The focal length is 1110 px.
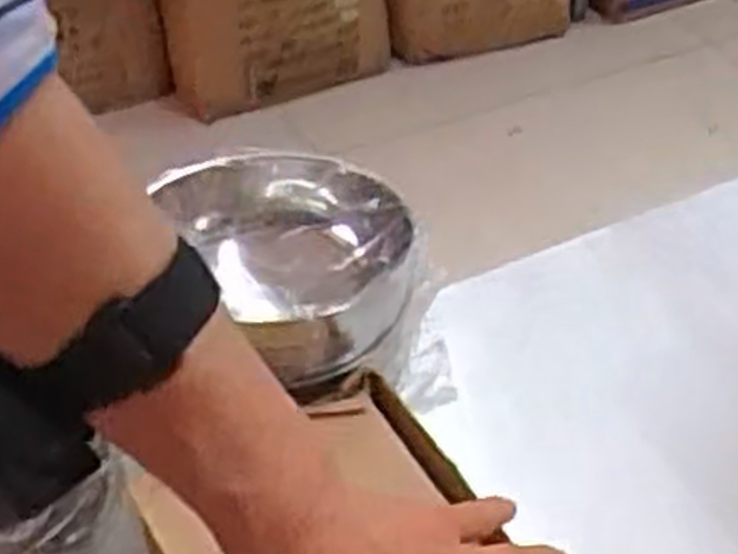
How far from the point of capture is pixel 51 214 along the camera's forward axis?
1.092 ft

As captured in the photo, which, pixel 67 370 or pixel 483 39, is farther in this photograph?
pixel 483 39

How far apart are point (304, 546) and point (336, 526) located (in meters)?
0.015

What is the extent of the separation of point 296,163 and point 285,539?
1.057ft

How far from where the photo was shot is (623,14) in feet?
6.947

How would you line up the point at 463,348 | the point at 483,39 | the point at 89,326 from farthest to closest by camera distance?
the point at 483,39
the point at 463,348
the point at 89,326

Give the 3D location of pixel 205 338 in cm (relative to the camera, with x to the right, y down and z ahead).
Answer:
(-5.0, 1.9, 36.1)

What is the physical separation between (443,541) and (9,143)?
8.50 inches

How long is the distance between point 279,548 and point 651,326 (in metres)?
0.469

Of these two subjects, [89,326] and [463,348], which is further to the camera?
[463,348]

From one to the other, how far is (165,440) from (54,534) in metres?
0.234

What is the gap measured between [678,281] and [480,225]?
973 mm

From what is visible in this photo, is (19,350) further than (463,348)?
No

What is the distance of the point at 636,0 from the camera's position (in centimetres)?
208.5

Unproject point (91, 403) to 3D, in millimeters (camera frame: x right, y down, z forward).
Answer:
(-83, 38, 357)

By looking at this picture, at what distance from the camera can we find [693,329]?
775 millimetres

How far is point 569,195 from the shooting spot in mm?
1835

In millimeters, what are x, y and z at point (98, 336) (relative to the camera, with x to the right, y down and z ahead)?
(-79, 17, 347)

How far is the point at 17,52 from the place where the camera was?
0.320 metres

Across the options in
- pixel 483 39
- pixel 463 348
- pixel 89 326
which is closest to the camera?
pixel 89 326

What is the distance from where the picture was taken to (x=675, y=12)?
214.1 centimetres

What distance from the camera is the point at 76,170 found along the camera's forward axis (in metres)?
0.336

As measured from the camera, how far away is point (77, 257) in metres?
0.336
